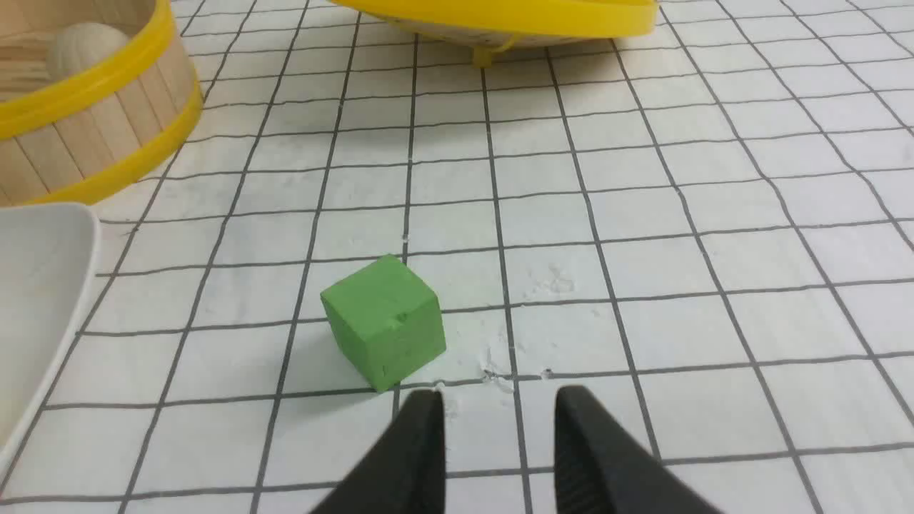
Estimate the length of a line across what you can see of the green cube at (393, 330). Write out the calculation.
Physical size: about 4.8 cm
Endpoints: (355, 272), (419, 368)
Apparent size = sqrt((419 - 355)^2 + (368 - 272)^2) = 115 px
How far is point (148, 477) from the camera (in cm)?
24.4
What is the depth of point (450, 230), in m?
0.34
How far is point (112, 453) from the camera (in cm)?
25.3
